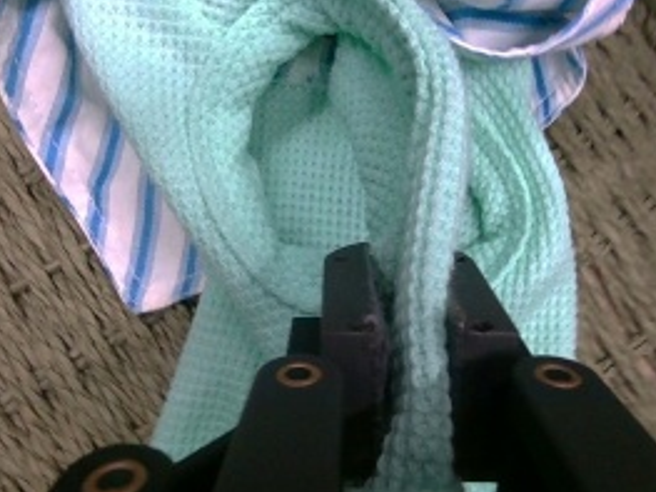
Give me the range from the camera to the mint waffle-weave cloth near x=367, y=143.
115 millimetres from the camera.
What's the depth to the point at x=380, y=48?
The point at x=380, y=48 sits about 109 millimetres away.
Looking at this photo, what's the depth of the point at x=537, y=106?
144 millimetres from the camera.
